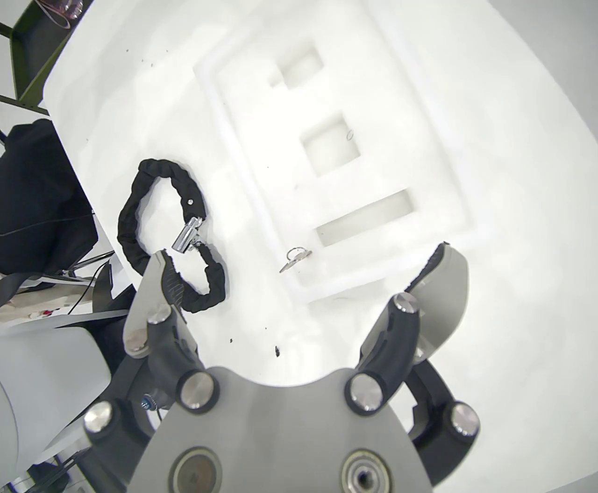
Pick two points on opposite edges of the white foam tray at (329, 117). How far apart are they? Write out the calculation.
Actual span ≈ 22.7 cm
Edge pixels: (241, 178), (436, 97)
Span in pixels = √((436 - 241)² + (178 - 97)²) = 211 px
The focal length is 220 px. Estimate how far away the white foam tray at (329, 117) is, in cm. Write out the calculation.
Distance from the camera = focal length · actual span / span in pixels = 220 · 22.7 / 211 = 23.7 cm
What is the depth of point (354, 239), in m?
0.23
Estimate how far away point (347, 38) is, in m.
0.20
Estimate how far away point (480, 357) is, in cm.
22.7
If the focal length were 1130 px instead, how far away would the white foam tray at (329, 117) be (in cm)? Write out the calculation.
Distance from the camera = focal length · actual span / span in pixels = 1130 · 22.7 / 211 = 121.6 cm
